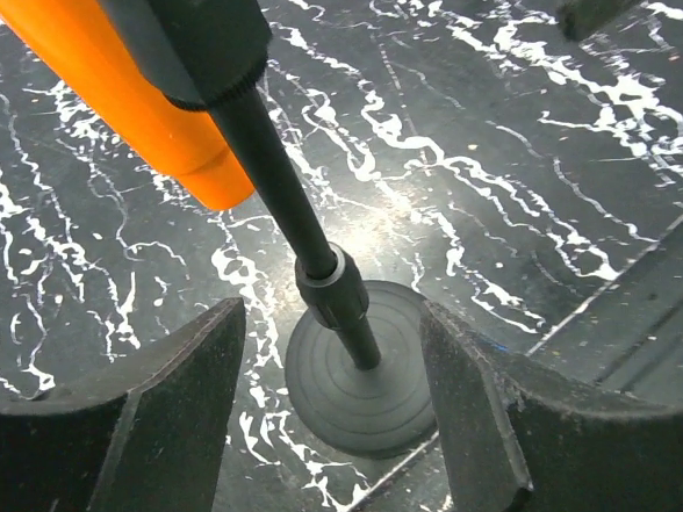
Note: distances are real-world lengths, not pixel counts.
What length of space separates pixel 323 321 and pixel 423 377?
12.7 centimetres

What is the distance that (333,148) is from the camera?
1.240ft

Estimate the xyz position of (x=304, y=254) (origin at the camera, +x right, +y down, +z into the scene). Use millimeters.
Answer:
(-12, 0, 146)

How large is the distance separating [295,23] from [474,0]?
17.6 cm

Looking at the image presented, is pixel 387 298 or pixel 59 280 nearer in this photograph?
pixel 387 298

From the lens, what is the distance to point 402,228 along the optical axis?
332 millimetres

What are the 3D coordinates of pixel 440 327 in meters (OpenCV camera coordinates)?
(0.027, 0.020, 0.125)

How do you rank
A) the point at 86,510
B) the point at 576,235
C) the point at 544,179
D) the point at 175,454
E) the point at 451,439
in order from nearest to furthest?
the point at 86,510
the point at 175,454
the point at 451,439
the point at 576,235
the point at 544,179

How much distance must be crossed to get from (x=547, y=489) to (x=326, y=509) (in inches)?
8.90

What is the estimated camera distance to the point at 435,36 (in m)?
0.416

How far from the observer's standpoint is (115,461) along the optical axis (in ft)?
0.212

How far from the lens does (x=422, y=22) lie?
1.402 feet

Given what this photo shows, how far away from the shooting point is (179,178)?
12.7cm

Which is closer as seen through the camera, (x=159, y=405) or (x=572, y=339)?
(x=159, y=405)

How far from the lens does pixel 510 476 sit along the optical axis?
77 mm

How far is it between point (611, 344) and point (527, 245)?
0.079m

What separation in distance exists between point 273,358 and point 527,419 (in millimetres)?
250

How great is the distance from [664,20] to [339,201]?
311 millimetres

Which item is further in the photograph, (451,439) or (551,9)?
(551,9)

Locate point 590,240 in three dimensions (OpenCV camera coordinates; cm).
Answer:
(16.6, -1.0, 30.2)

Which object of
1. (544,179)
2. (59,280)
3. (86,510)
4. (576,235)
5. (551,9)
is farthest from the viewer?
(551,9)

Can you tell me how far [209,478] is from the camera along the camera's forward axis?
0.113m

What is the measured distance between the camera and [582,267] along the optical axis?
295 mm
